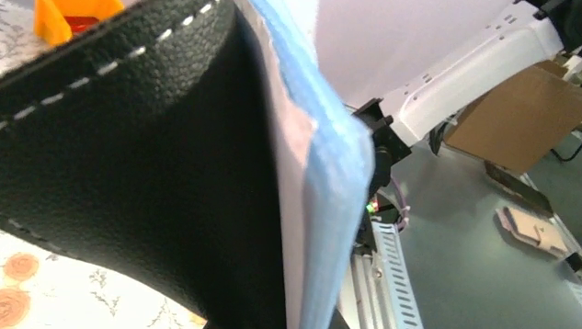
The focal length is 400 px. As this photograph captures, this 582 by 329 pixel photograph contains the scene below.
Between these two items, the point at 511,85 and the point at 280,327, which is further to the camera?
the point at 511,85

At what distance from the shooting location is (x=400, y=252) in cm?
57.3

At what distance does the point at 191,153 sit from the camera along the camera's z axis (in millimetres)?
61

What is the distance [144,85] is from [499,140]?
38.93 inches

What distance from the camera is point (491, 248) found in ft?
2.23

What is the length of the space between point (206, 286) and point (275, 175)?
0.02 m

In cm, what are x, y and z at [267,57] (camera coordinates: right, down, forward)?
(-0.4, -1.7, 6.3)

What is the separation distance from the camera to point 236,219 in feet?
0.22

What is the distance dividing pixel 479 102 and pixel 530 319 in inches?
17.49

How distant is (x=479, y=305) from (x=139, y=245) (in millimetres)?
597

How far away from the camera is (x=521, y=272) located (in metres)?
0.67

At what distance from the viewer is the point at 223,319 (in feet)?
0.24

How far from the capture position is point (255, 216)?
0.07m

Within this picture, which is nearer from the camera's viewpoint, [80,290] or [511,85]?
[80,290]

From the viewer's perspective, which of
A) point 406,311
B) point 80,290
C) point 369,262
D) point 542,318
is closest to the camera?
point 80,290

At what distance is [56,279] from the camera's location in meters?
0.34

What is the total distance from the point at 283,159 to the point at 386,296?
1.575ft

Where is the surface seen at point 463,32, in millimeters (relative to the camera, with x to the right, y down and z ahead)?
(335, -257, 787)

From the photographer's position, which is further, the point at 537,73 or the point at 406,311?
the point at 537,73

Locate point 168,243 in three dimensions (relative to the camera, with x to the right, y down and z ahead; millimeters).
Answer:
(-21, 13, 66)

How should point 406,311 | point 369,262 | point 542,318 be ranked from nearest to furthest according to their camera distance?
1. point 406,311
2. point 369,262
3. point 542,318

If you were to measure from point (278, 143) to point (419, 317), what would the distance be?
0.50m

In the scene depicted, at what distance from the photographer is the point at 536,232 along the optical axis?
74.0 centimetres
